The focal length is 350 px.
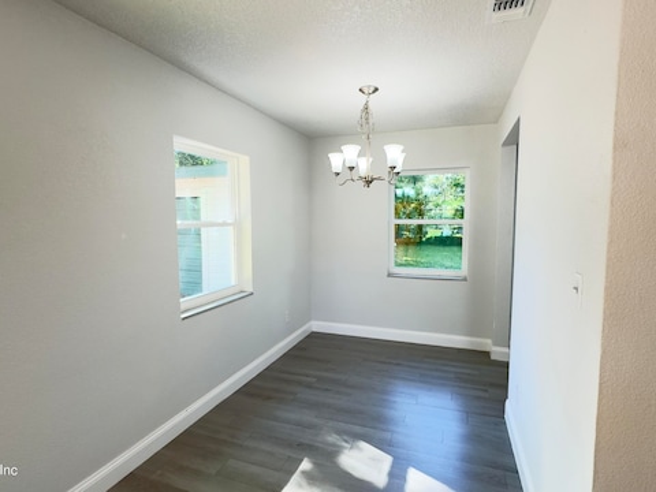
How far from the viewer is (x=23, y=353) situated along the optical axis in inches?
61.6

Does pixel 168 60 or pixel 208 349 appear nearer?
pixel 168 60

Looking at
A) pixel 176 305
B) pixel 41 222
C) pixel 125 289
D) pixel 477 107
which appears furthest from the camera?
pixel 477 107

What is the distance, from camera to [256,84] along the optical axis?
2.65 metres

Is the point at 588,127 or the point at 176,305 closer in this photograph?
the point at 588,127

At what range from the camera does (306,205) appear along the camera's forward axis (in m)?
4.43

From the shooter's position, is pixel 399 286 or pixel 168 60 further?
pixel 399 286

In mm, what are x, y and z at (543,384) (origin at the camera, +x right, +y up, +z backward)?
(1018, -657, -1679)

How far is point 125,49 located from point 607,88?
7.48ft

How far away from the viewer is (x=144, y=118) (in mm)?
2134

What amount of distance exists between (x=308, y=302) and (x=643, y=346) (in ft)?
12.5

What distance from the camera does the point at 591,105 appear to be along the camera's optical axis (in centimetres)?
113

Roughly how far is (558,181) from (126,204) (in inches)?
86.9

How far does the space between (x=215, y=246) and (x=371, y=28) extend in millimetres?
2053

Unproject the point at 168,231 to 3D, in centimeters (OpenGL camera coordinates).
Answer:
(-106, 10, -237)

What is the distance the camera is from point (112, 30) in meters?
1.91

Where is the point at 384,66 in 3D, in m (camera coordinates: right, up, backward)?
(0.37, 1.18, -2.33)

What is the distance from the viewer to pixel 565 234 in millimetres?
1382

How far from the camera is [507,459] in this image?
2.21 m

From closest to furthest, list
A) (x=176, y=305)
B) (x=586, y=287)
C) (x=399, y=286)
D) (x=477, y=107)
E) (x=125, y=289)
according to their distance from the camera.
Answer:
1. (x=586, y=287)
2. (x=125, y=289)
3. (x=176, y=305)
4. (x=477, y=107)
5. (x=399, y=286)

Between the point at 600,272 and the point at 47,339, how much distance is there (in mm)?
2218

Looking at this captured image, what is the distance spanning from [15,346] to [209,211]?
1.69 m

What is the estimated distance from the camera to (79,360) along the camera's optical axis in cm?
181
